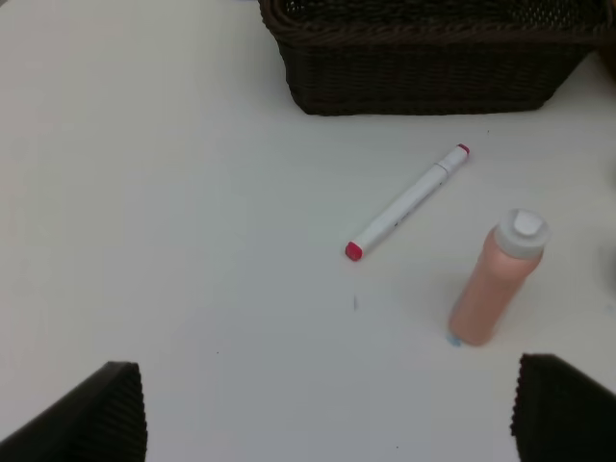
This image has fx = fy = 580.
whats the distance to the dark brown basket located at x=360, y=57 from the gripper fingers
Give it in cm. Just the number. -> 35.8
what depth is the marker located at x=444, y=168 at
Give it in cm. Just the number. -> 48.0
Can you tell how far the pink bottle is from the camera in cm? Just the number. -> 32.5
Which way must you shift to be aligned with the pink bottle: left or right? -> right
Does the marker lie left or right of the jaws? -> right
